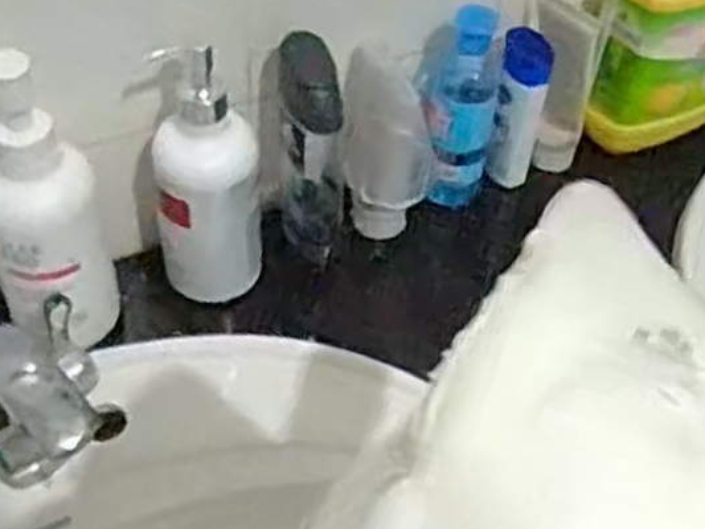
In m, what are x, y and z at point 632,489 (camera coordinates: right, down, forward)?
(0.056, 0.045, 0.205)

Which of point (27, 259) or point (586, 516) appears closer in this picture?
point (586, 516)

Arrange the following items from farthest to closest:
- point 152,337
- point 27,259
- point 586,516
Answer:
point 152,337
point 27,259
point 586,516

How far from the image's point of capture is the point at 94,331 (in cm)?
68.3

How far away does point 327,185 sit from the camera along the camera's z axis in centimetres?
72.8

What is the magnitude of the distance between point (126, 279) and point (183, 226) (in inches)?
2.69

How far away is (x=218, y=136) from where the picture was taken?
63.4cm

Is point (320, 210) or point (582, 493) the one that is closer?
point (582, 493)

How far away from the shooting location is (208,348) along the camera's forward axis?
0.728 meters

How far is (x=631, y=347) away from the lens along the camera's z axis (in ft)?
0.762

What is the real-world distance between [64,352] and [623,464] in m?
0.453

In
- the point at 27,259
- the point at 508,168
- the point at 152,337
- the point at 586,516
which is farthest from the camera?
the point at 508,168

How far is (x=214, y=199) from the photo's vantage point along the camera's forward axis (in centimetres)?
65.8

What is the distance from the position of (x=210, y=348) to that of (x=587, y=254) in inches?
20.21

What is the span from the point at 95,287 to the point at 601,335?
493 millimetres

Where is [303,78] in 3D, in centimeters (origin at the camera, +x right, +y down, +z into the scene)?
(-3.1, -11.7, 65.2)

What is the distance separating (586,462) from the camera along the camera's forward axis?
0.674 ft

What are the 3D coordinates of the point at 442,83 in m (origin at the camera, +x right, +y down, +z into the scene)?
(0.063, -0.126, 0.723)

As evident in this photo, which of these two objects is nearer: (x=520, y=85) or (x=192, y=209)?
(x=192, y=209)

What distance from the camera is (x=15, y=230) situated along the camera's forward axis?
1.981 ft

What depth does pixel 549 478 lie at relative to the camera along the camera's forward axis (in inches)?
8.01

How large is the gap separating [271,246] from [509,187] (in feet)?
0.657

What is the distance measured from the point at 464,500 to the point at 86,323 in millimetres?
504
